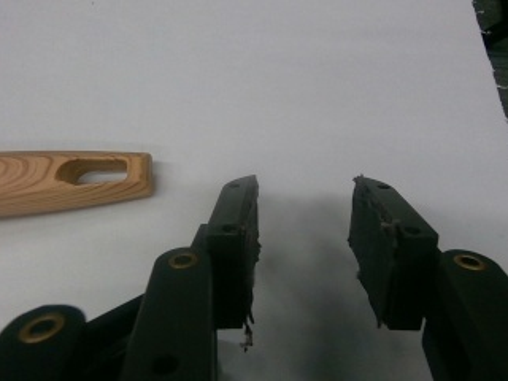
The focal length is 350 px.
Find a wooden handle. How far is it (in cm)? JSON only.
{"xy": [37, 181], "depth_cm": 12.0}
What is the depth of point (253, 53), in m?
0.183
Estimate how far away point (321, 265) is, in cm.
12.2
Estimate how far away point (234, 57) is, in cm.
18.1
